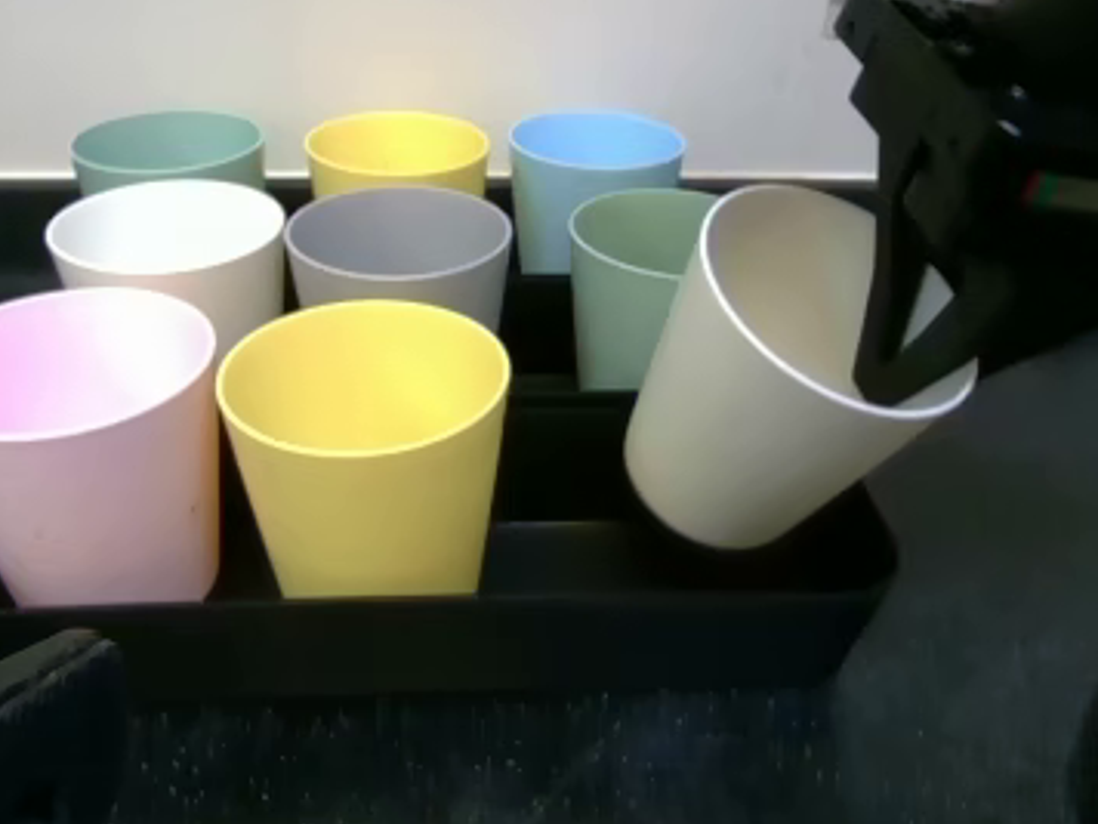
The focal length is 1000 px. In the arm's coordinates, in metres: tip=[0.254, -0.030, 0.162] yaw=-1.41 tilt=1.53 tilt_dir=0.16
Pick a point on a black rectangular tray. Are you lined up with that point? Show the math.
Black rectangular tray: pixel (421, 634)
Spot straight below the gripper: below the image
Error right in the image ≈ -0.037 m
Error up in the image ≈ 0.132 m
Image right, in the arm's axes = (cos(yaw), sin(yaw)) = (cos(-1.41), sin(-1.41)) = (0.160, -0.987)
Image up, in the arm's axes = (-sin(yaw), cos(yaw)) = (0.987, 0.160)
Move = error right · image right + error up · image up = -0.037 · (0.160, -0.987) + 0.132 · (0.987, 0.160) = (0.124, 0.058) m
Goal = tip + move = (0.254, -0.030) + (0.124, 0.058) = (0.378, 0.028) m
Distance to move = √(0.124² + 0.058²) = 0.137 m
Lined up (within 0.02 m)? 0.137 ≥ 0.02, so no
